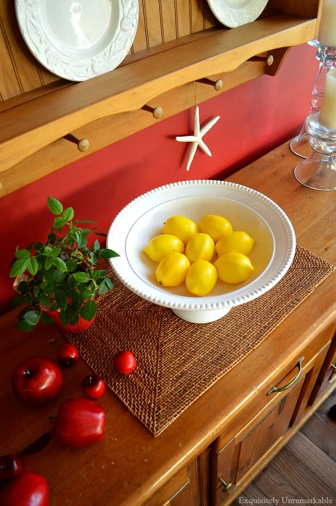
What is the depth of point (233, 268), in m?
0.837
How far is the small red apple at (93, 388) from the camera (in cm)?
80.2
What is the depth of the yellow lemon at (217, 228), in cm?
94.1
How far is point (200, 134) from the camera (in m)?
1.167
